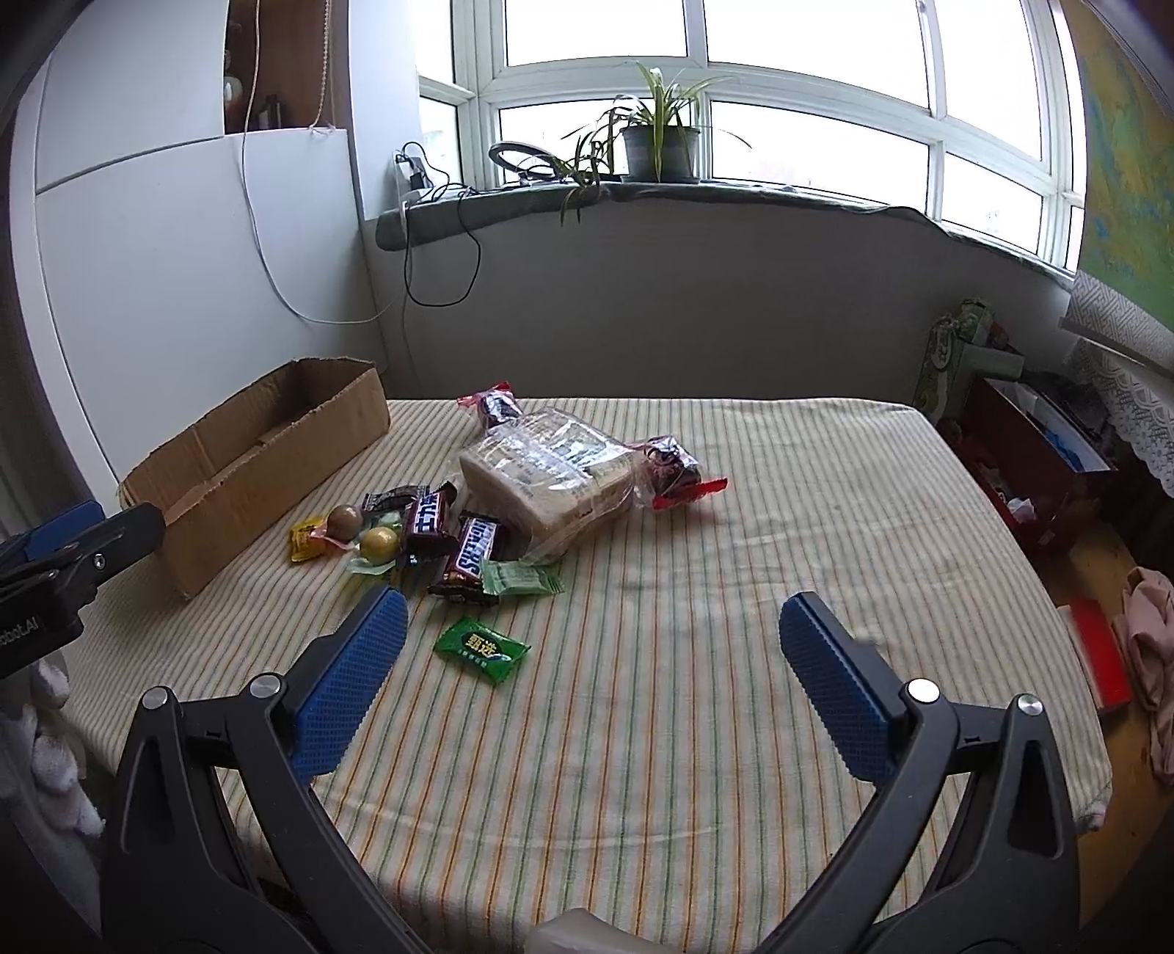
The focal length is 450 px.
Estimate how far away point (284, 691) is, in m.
0.059
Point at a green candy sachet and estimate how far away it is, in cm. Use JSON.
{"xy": [470, 641], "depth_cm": 21.1}
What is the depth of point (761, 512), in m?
0.286
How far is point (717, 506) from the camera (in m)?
0.295
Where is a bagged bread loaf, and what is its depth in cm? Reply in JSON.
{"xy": [552, 475], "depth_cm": 26.6}
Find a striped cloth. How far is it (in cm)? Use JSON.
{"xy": [654, 773], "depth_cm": 15.7}
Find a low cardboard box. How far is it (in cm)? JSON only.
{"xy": [258, 452], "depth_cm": 26.3}
